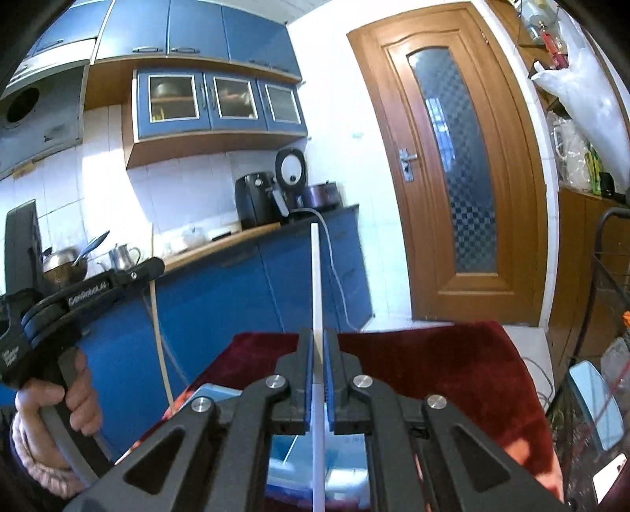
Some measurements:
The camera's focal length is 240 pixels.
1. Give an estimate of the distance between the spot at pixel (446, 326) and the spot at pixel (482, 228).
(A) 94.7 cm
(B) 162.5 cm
(A) 94.7 cm
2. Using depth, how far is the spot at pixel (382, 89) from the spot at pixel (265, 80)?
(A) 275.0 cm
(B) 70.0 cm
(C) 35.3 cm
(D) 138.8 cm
(B) 70.0 cm
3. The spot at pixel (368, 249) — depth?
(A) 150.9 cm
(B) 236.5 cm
(A) 150.9 cm
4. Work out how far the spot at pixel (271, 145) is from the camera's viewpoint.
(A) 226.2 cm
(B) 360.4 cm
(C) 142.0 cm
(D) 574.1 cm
(C) 142.0 cm
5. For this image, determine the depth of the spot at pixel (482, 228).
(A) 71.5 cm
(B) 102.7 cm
(B) 102.7 cm
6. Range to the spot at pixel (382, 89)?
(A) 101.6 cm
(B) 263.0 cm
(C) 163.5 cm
(A) 101.6 cm
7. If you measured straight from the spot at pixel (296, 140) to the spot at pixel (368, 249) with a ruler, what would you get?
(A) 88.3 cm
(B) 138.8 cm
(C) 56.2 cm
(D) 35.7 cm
(A) 88.3 cm
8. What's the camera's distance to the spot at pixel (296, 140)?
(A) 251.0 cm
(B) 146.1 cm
(B) 146.1 cm
